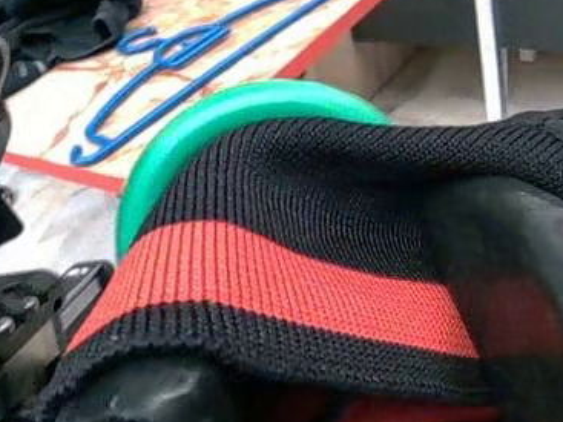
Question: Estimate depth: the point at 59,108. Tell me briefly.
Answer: 0.646 m, roughly.

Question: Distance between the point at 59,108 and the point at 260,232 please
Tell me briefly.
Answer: I'd say 0.624 m.

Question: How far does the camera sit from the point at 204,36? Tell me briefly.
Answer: Close to 0.673 m.

